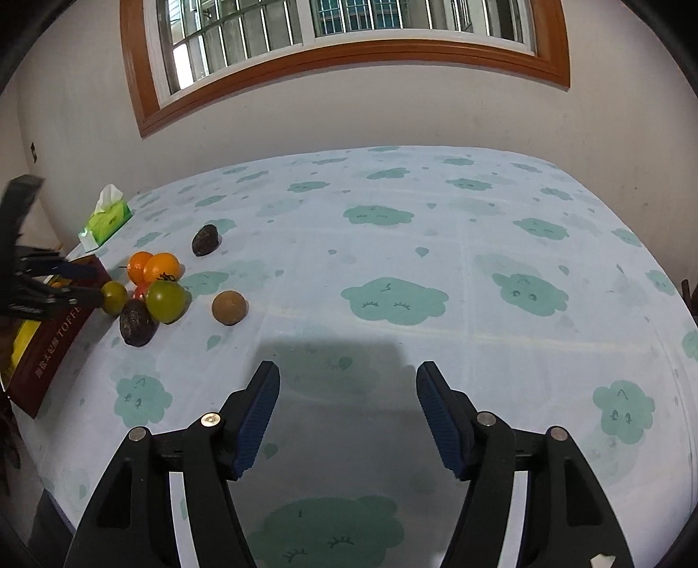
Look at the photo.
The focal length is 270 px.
* **camera depth of the brown round fruit at pixel x=229, y=307:** 0.173 meters
* **lens-to-pixel x=199, y=206 distance:** 0.401 meters
* **distance from the brown round fruit at pixel x=229, y=307 to pixel x=411, y=439:** 0.141 meters
* **sensor-to-pixel x=411, y=439 distance:** 0.114 meters
* **direct distance pixel x=321, y=459–pixel x=199, y=206:** 0.449 meters
* **lens-to-pixel x=572, y=260 distance:** 0.189 meters
